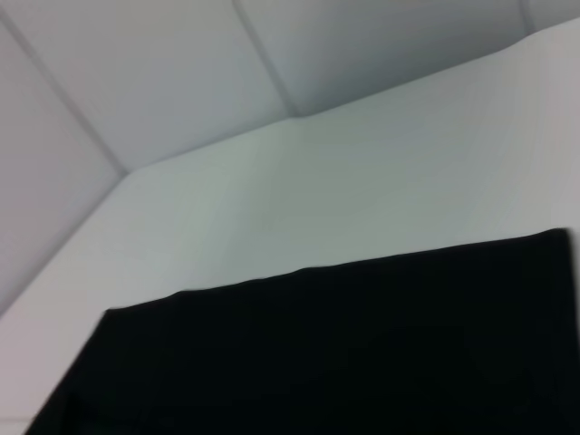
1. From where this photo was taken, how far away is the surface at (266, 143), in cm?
90.1 centimeters
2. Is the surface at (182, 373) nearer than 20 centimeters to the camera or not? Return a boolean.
false
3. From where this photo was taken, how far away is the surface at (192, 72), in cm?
92.4 centimeters
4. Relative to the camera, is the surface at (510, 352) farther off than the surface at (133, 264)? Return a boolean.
false
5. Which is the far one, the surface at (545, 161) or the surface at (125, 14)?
the surface at (125, 14)
